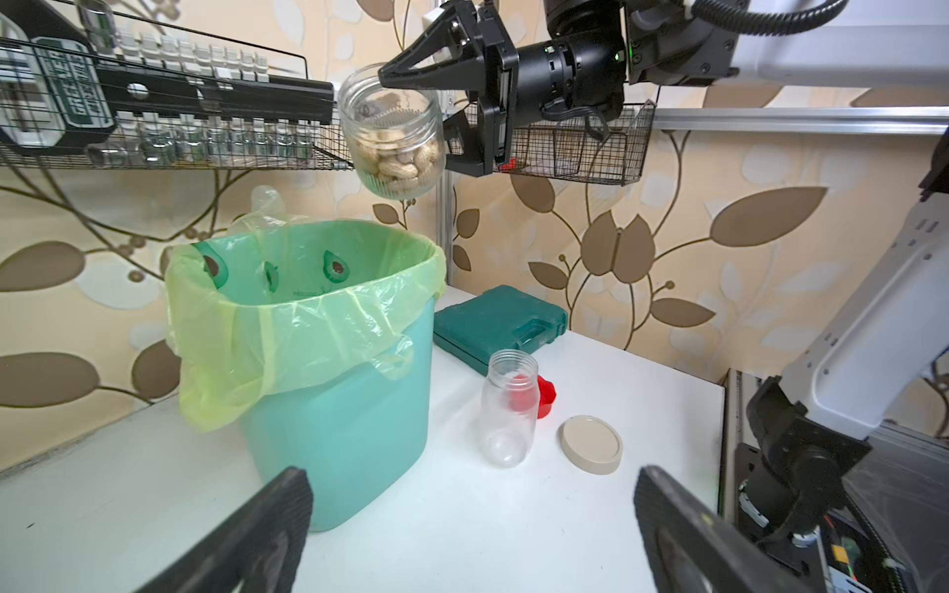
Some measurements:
- Ignore everything else; how wide is the jar at <390, 120>? No need to be exact.
- 82 millimeters
- What's the distance to the round beige lid from the camera position? No need to be exact.
- 448 millimeters
